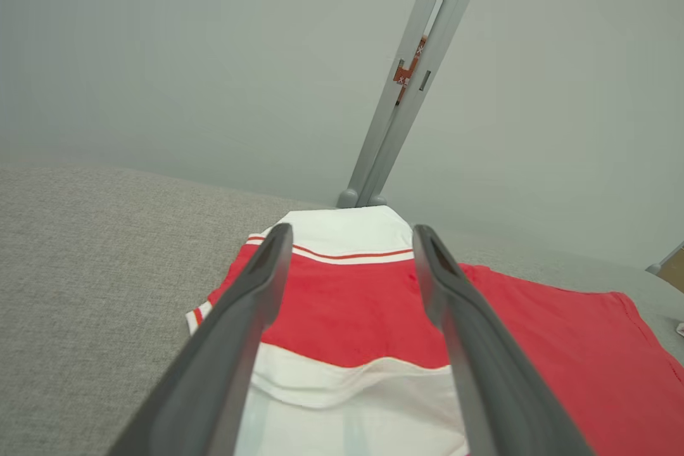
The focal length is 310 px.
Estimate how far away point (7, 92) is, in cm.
47.3
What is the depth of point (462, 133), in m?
0.603
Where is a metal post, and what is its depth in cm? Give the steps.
Location: (398, 122)
Edge pixels: (381, 94), (419, 110)
Size in pixels = √((419 − 381)² + (110 − 94)²) = 41 px
True size ≈ 7.6 cm
Depth = focal length × true size / size in pixels = 310 × 7.6 / 41 = 57.5 cm
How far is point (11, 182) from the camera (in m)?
0.229
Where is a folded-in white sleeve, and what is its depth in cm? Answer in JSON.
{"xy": [343, 392], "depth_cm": 17.1}
